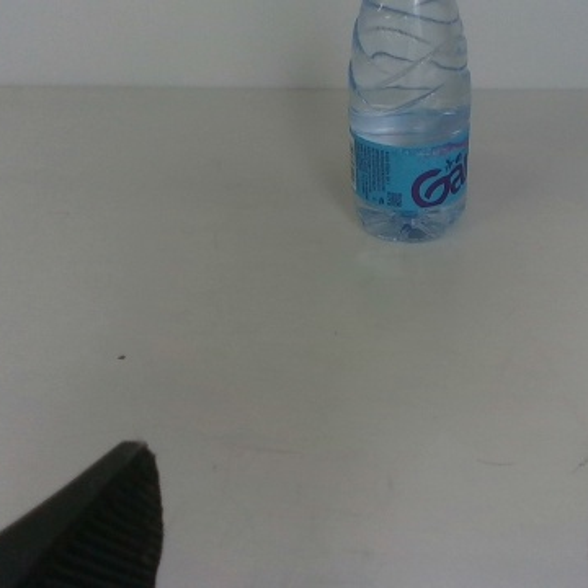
Forward distance along the approach axis, fingertips to the bottle located at <409, 66>?
=> 29.2 centimetres
Determine the left-right offset of the bottle located at <409, 66> from the fingertips.
=> 2.6 centimetres to the right
In the image seen by the wrist camera, must the arm shift upward or downward to aim at the bottle located at <409, 66>?
=> Up
